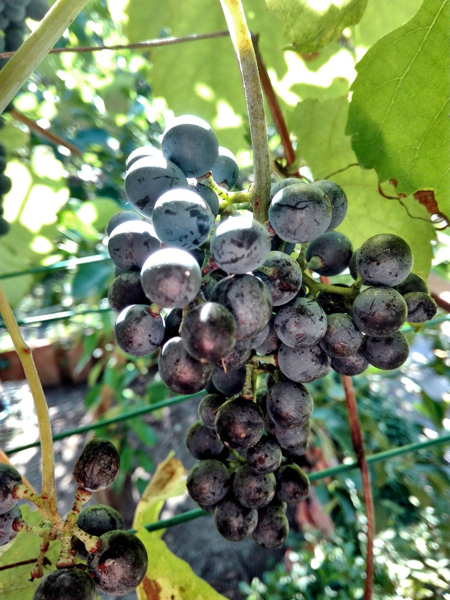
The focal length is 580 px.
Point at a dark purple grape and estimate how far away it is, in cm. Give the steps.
Position in the image: (300, 212)
Opposite edges: (270, 222), (330, 203)
Span in pixels = sqrt((330 - 270)^2 + (222 - 203)^2) = 63 px
Actual span ≈ 1.6 cm
Depth = focal length * actual span / span in pixels = 580 * 1.6 / 63 = 14.7 cm
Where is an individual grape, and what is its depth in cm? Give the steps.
Position in the image: (244, 302)
Opposite edges: (227, 277), (262, 329)
Span in pixels = sqrt((262 - 227)^2 + (329 - 277)^2) = 63 px
Actual span ≈ 1.4 cm
Depth = focal length * actual span / span in pixels = 580 * 1.4 / 63 = 12.9 cm
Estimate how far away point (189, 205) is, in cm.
13.6
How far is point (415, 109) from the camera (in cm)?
17.9
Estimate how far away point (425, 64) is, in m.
0.177
